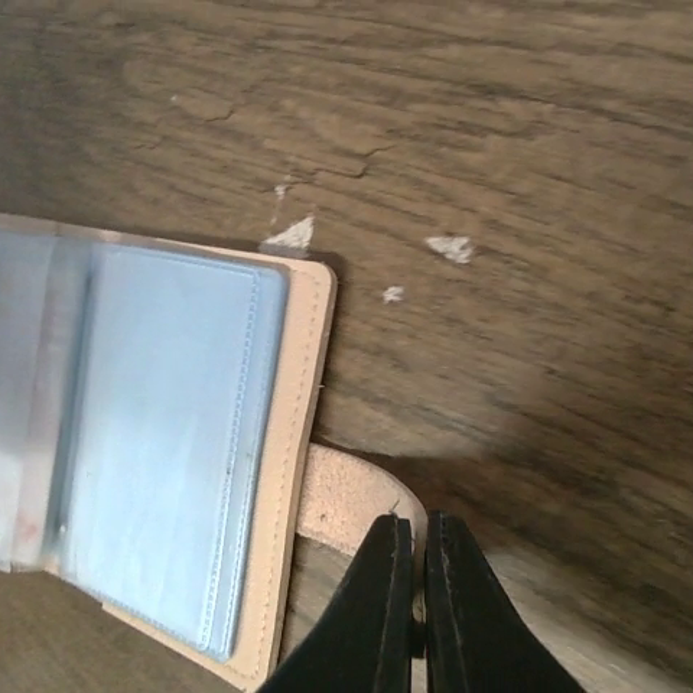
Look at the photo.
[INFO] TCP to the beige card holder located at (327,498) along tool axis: 3.0 centimetres
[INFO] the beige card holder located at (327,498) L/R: left
